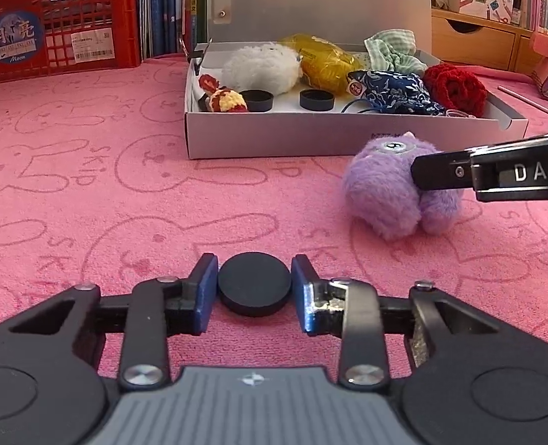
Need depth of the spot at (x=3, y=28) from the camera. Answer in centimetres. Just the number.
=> 36.9
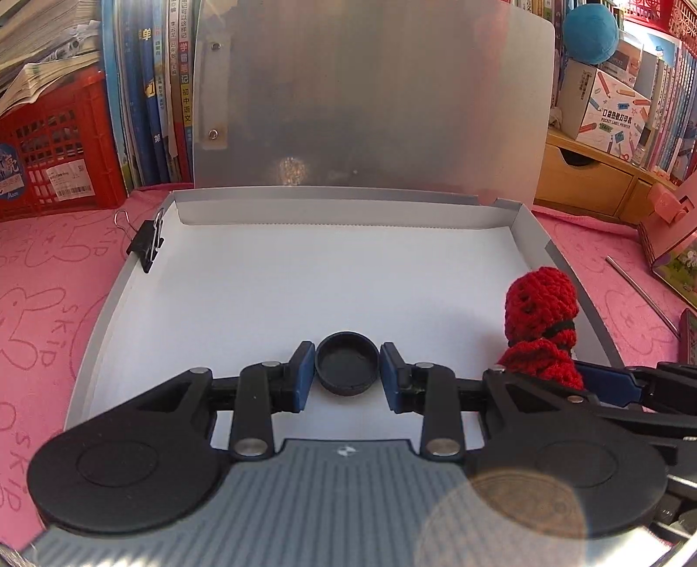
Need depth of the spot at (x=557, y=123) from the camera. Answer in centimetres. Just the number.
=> 30.6
